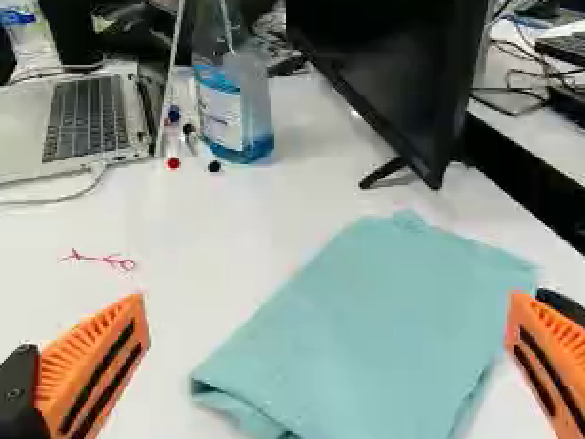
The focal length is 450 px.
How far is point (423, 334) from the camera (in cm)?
34.9
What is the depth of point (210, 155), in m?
0.576
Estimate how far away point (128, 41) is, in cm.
87.8
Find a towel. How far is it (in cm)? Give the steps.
Pixel: (378, 340)
Edges: (283, 285), (473, 401)
Size in pixels = √((473 − 283)² + (401 − 285)²) = 223 px
Actual size ≈ 17.5 cm
Depth = focal length × actual size ÷ size in pixels = 450 × 17.5 ÷ 223 = 35.3 cm
